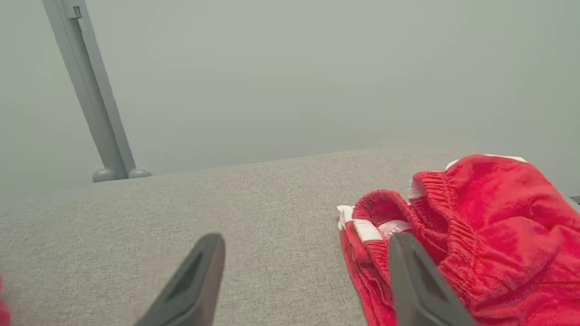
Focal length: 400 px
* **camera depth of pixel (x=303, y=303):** 0.235m.
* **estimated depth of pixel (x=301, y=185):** 0.374m.
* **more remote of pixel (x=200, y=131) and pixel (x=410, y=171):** Pixel (x=200, y=131).
